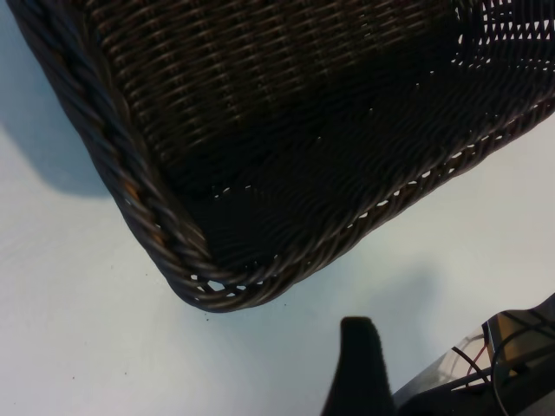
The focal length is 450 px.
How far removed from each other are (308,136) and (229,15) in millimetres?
69

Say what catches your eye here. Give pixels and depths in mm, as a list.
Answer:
- white desk (78, 328): 200 mm

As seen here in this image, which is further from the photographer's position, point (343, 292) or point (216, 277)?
point (343, 292)

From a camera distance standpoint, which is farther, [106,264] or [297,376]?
[297,376]

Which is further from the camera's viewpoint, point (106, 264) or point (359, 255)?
point (359, 255)

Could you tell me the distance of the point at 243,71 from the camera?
0.207 metres

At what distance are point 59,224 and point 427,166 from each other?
15.4 centimetres

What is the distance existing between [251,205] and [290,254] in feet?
0.134

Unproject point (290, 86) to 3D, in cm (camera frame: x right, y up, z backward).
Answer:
(0.3, 5.4, -22.1)

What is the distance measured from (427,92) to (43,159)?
18.4cm

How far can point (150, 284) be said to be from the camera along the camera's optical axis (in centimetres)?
21.3

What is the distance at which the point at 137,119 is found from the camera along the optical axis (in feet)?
0.617

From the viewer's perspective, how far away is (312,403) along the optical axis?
0.286 meters

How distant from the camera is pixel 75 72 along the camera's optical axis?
0.132m

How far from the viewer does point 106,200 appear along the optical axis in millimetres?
195

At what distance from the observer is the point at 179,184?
203mm

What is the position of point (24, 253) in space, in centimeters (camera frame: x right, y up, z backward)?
(-10.4, -2.3, -18.2)

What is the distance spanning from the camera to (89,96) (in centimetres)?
13.3
